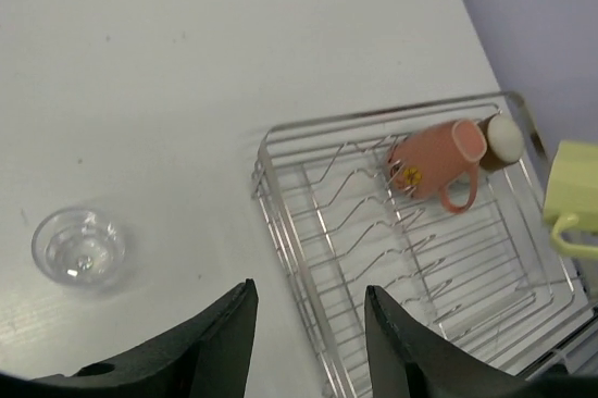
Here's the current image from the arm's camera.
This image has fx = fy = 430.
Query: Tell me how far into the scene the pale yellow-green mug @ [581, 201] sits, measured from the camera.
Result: Approximately 0.346m
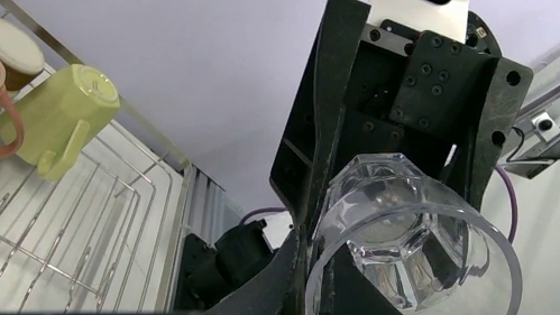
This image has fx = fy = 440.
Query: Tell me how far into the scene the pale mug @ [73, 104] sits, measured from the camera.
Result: Approximately 0.467m
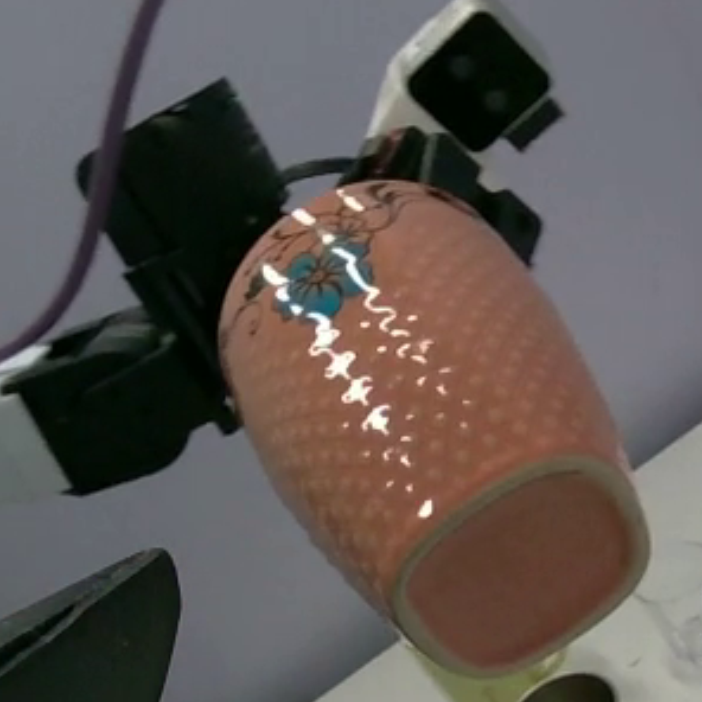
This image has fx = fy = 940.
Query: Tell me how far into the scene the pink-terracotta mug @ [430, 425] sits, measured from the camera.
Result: Approximately 0.175m
